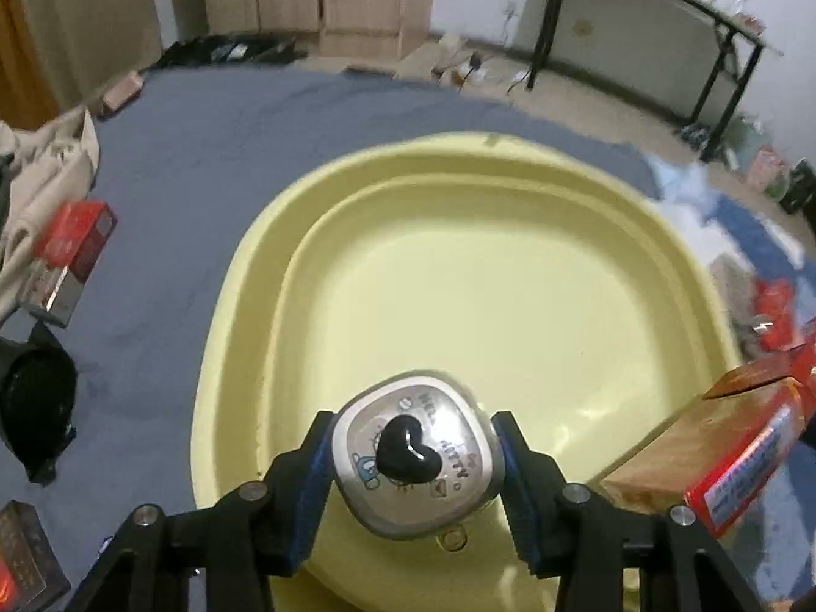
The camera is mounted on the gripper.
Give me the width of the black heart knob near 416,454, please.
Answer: Approximately 1.3 centimeters
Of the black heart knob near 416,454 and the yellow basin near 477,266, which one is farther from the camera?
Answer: The yellow basin
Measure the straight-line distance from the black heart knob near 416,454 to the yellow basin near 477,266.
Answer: Approximately 13.0 centimeters
